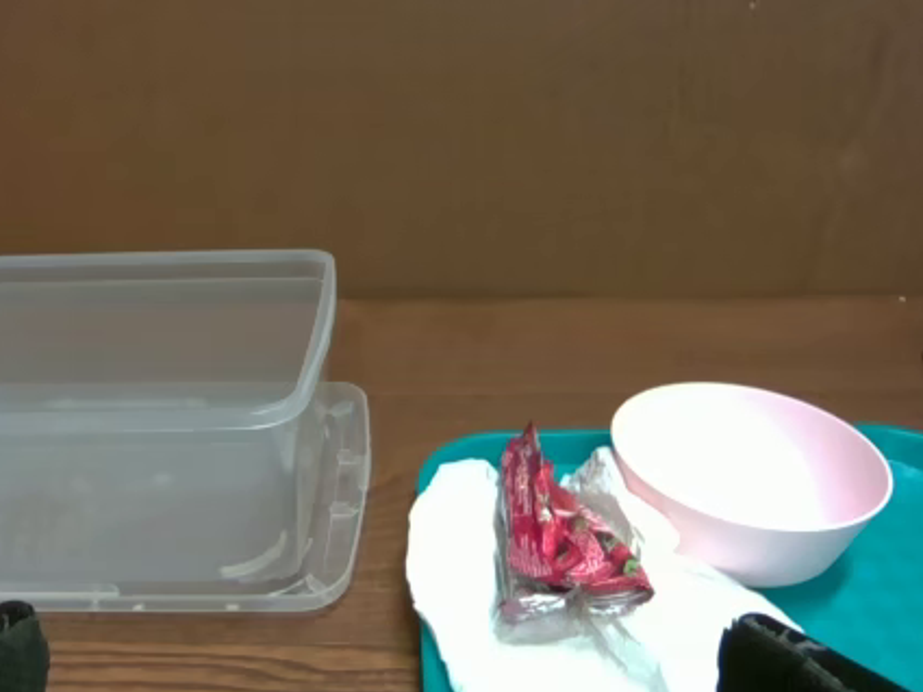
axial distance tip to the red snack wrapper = 17 cm
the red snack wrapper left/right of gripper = right
